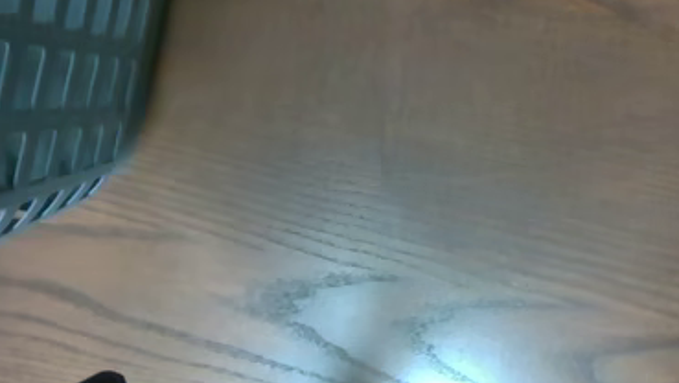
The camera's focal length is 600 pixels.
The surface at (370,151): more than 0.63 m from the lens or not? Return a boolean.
false
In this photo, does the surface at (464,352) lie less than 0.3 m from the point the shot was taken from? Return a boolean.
false
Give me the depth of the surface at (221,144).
approx. 0.399 m
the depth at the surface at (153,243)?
approx. 0.417 m
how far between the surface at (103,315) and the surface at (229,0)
approx. 0.228 m
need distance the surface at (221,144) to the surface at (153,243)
approx. 0.083 m
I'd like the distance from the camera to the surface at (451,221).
approx. 0.379 m
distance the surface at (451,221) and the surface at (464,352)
approx. 0.088 m
